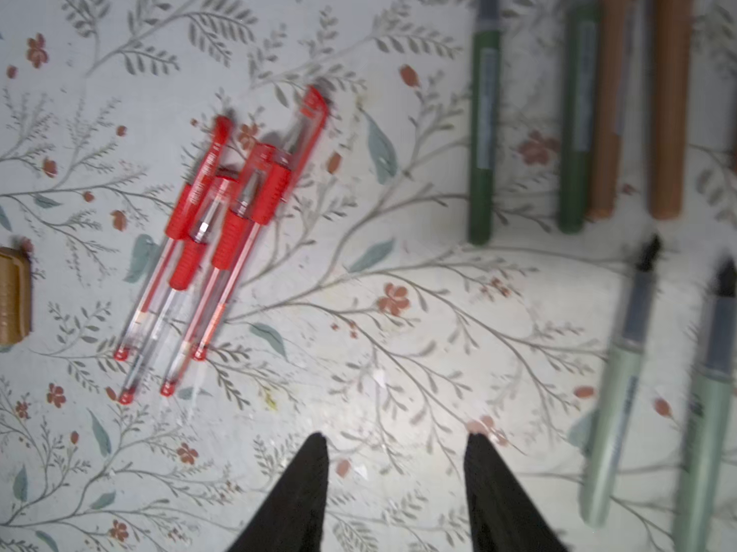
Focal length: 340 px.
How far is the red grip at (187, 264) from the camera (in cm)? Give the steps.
Physical size ≈ 2.8 cm
Endpoints: (178, 290), (196, 242)
Size in the image = √((196 − 178)² + (290 − 242)²) = 51 px
Depth = focal length × physical size / size in the image = 340 × 2.8 / 51 = 18.7 cm
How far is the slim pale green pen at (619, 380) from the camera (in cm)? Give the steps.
Physical size ≈ 12.5 cm
Endpoints: (588, 525), (651, 240)
Size in the image = √((651 − 588)² + (525 − 240)²) = 292 px
Depth = focal length × physical size / size in the image = 340 × 12.5 / 292 = 14.6 cm
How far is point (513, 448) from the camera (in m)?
0.162
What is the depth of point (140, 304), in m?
0.195
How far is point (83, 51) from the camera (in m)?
0.186
